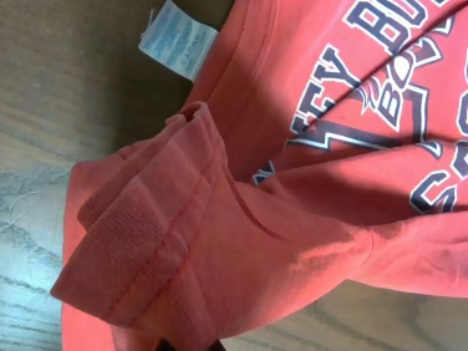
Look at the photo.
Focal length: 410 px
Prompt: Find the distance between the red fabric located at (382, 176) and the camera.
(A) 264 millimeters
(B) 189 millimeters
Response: A

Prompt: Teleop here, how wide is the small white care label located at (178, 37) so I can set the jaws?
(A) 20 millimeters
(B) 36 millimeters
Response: B

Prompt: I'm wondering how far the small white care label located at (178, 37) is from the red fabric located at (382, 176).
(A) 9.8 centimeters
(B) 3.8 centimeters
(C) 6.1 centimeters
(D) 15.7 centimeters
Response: D

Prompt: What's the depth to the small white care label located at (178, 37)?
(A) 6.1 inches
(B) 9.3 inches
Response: B

